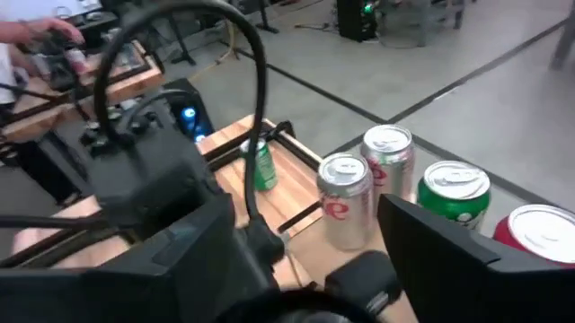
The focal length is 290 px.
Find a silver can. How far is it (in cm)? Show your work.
Pixel: (344, 176)
Edges: (322, 203), (373, 200)
Span in the image = √((373 - 322)² + (203 - 200)²) = 51 px
Real span ≈ 5.8 cm
Depth = focal length · real span / span in the image = 290 · 5.8 / 51 = 33.0 cm
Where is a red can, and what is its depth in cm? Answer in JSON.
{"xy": [535, 230], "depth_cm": 22.7}
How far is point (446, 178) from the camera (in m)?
0.282
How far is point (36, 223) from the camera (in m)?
0.630
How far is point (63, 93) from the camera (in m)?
1.421
